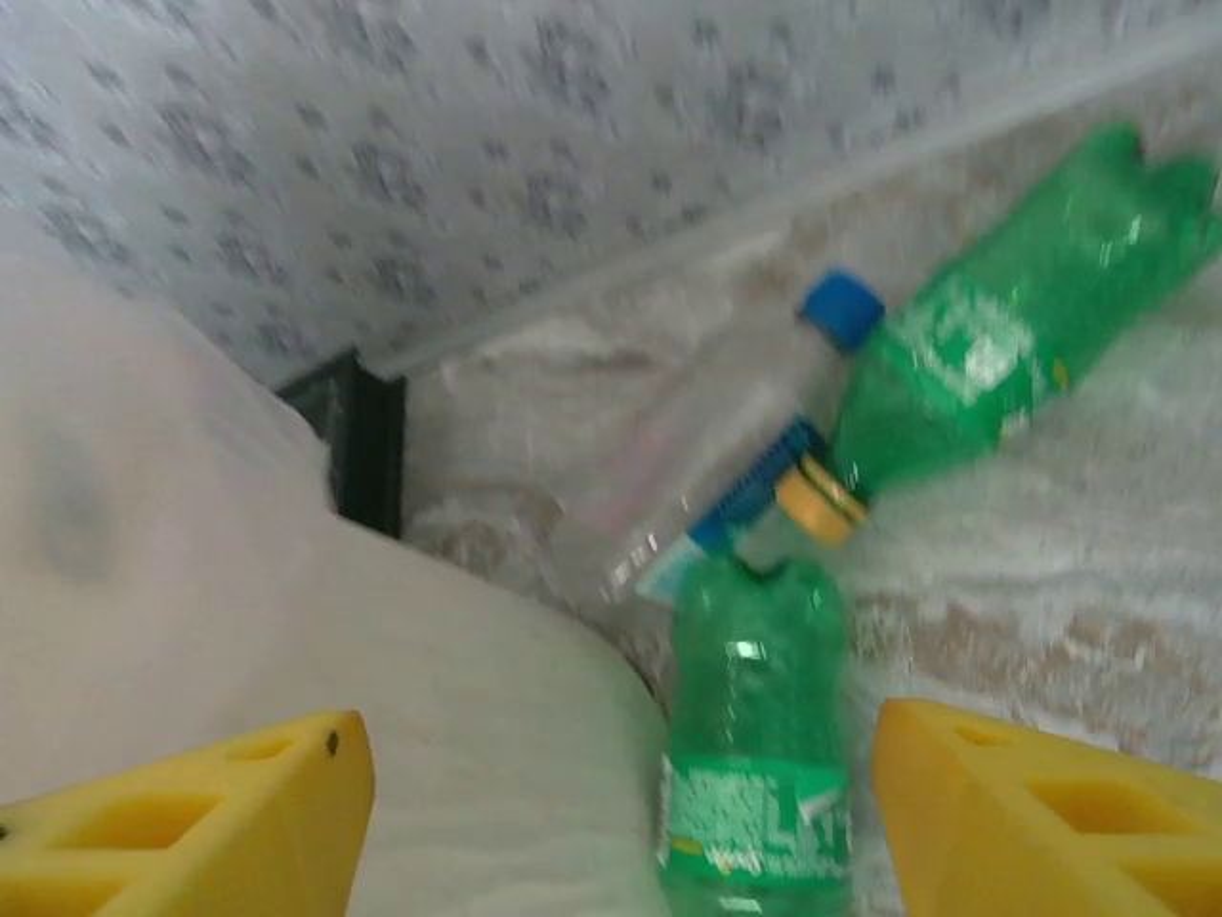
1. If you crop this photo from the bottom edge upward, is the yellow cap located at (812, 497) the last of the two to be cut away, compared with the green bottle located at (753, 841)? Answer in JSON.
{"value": "yes"}
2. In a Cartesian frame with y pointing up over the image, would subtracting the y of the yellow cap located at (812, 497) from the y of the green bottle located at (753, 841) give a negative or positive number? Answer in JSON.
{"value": "negative"}
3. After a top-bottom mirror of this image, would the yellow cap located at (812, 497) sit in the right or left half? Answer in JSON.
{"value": "right"}
